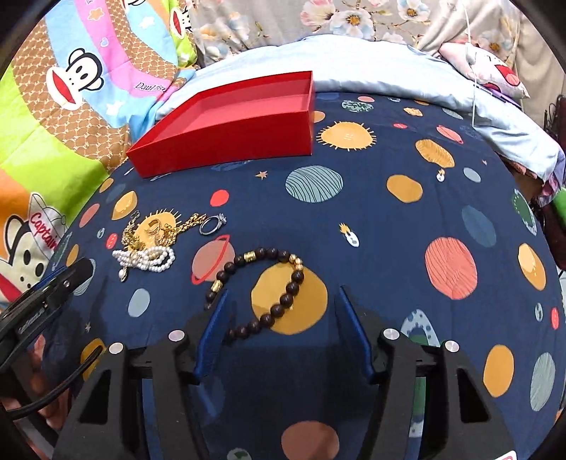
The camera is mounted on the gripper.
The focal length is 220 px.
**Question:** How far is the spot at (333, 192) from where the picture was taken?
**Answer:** Depth: 6.8 inches.

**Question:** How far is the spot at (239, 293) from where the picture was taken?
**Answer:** Depth: 5.3 inches.

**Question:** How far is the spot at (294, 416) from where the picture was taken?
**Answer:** Depth: 3.4 inches.

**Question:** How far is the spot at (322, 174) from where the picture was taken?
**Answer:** Depth: 7.4 inches.

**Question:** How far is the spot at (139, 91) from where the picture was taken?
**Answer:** Depth: 16.8 inches.

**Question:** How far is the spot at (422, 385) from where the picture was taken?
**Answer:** Depth: 3.2 inches.

